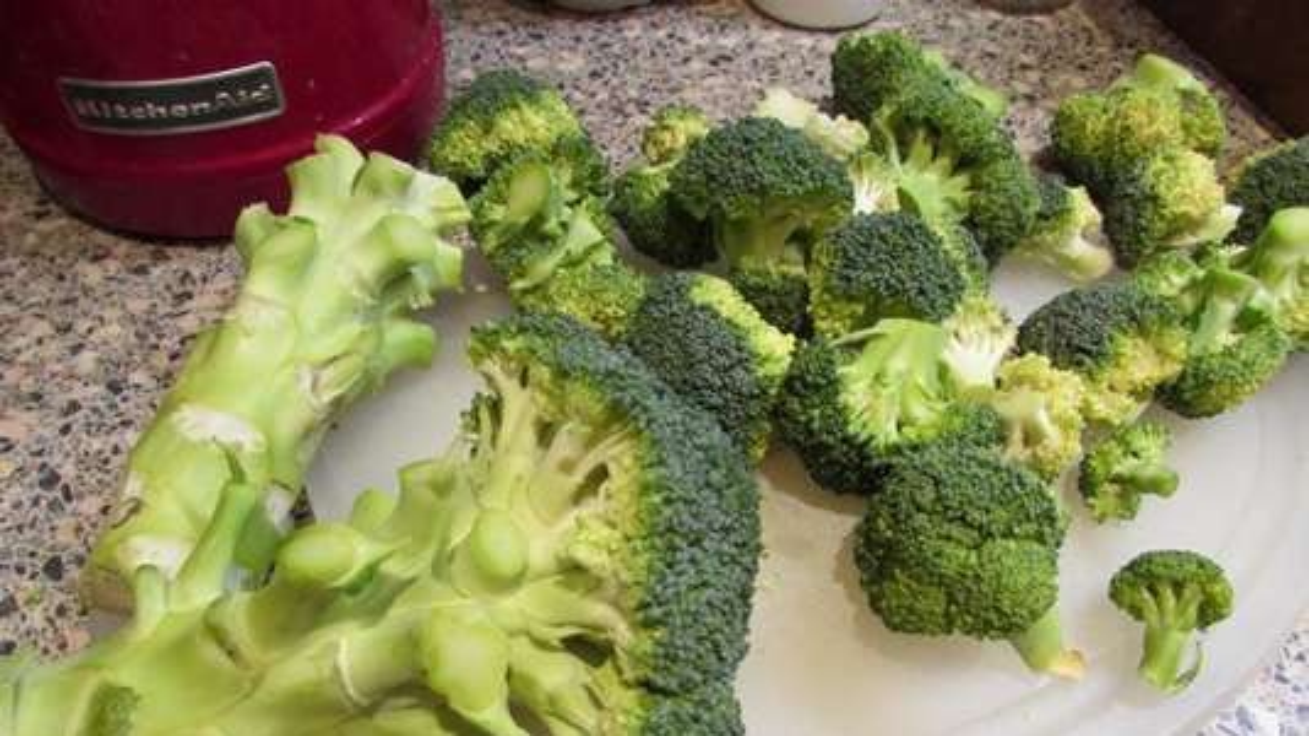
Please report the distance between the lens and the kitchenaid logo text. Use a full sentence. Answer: Looking through the camera, the kitchenaid logo text is about 24.1 inches away.
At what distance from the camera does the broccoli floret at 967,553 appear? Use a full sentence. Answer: As far as I can tell, the broccoli floret at 967,553 is 21.1 inches from the camera.
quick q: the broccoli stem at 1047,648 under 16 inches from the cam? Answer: No.
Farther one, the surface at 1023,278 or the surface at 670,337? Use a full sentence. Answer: Between the surface at 1023,278 and the surface at 670,337, the more distant from the lens is the surface at 1023,278.
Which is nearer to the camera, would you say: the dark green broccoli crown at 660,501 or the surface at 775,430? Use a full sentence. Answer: In this photo, of the dark green broccoli crown at 660,501 and the surface at 775,430, the one closer to the camera is the dark green broccoli crown at 660,501.
